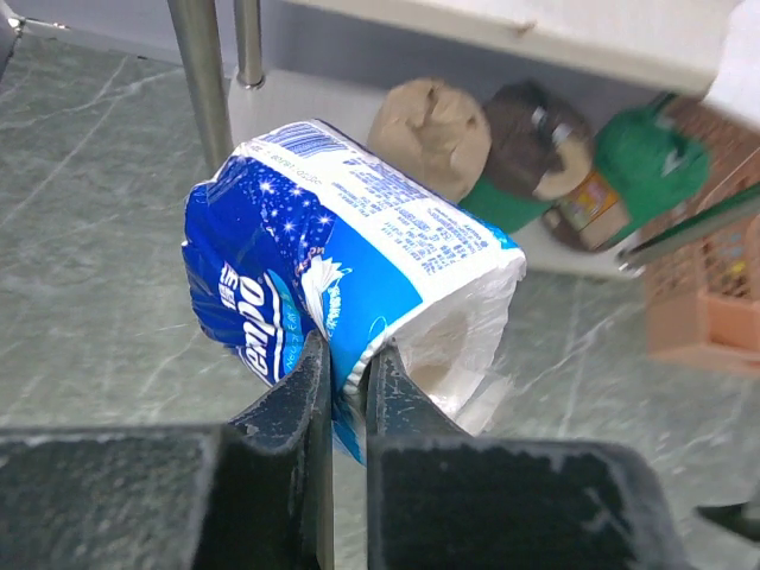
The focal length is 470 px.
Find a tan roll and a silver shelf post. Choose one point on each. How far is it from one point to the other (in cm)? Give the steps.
Tan roll: at (434, 131), depth ~ 39.4 cm
Silver shelf post: at (200, 71), depth ~ 28.2 cm
Difference across the image ~ 15.6 cm
Depth difference = 39.4 - 28.2 = 11.2 cm
Total distance = sqrt(difference across the image**2 + depth difference**2) = sqrt(15.6**2 + 11.2**2) = 19.2 cm
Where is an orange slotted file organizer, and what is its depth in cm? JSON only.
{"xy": [701, 309], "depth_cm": 53.0}
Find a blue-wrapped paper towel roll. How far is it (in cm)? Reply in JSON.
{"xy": [344, 255], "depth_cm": 13.4}
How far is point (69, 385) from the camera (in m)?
0.446
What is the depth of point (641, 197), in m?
0.446
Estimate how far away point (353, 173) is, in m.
0.159
